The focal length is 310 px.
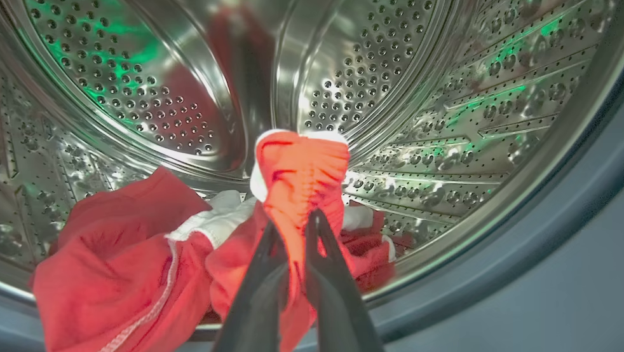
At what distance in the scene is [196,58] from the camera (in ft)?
1.240

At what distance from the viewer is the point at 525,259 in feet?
0.403

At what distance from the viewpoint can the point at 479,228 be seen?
142mm

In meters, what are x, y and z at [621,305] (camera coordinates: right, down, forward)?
(0.098, 0.041, 0.096)

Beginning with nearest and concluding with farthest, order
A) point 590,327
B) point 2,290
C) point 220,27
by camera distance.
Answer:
point 590,327, point 2,290, point 220,27

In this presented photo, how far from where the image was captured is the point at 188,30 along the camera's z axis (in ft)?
1.205

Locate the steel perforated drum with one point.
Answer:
[398, 40]

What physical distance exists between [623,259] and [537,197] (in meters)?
0.033

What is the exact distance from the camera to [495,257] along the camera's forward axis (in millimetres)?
133

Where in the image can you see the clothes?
(112, 263)

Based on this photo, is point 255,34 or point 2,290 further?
point 255,34

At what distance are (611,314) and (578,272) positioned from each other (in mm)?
15

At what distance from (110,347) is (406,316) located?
14.0cm

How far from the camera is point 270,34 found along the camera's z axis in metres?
0.369

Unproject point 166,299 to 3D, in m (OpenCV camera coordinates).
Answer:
(-0.070, 0.060, 0.143)

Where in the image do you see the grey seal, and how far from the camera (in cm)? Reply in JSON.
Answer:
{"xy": [557, 250], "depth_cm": 11.4}

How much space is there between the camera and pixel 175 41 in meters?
0.373

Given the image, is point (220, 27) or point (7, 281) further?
point (220, 27)

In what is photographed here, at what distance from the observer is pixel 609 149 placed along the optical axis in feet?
0.339
